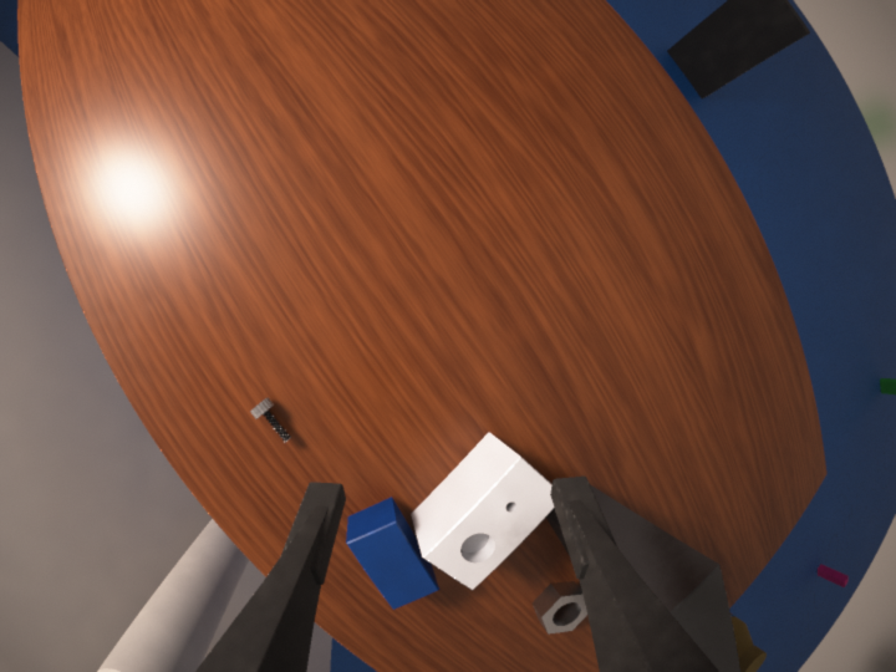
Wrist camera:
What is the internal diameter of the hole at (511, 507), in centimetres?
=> 0.6 cm
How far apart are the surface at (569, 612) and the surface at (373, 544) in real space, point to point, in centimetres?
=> 18.3 cm
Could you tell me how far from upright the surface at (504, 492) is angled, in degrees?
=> 90 deg
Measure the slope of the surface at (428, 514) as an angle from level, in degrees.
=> 90 deg
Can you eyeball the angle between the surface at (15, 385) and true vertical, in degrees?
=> 0 deg
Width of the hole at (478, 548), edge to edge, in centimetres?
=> 1.9 cm
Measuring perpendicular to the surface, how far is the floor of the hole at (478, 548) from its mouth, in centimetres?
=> 1.1 cm
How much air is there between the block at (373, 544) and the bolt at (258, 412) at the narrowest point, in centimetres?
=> 6.3 cm
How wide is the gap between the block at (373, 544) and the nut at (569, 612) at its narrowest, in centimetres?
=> 9.7 cm
